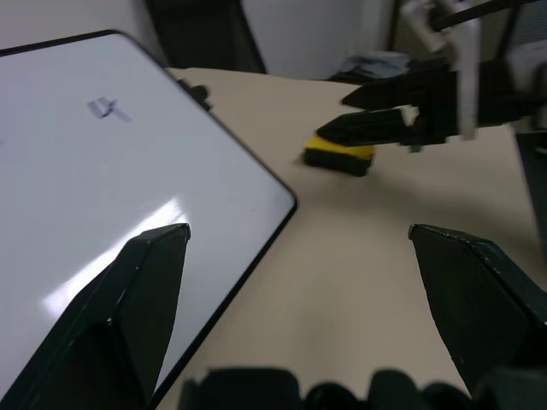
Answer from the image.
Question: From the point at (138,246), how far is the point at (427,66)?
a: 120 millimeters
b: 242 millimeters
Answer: b

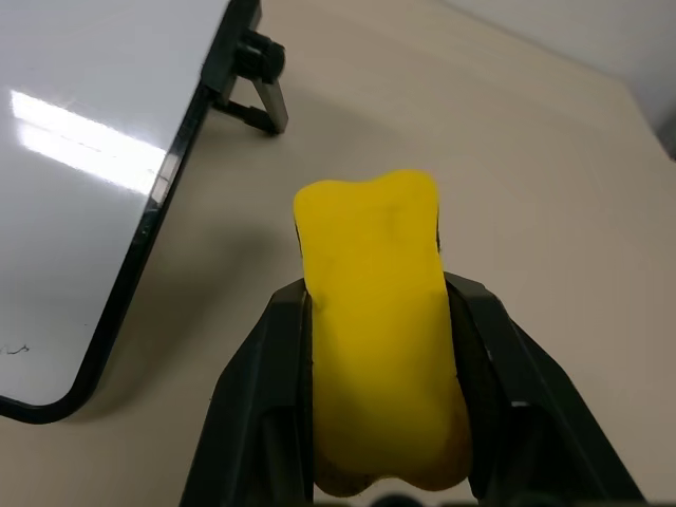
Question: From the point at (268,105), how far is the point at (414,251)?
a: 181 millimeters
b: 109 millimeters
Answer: b

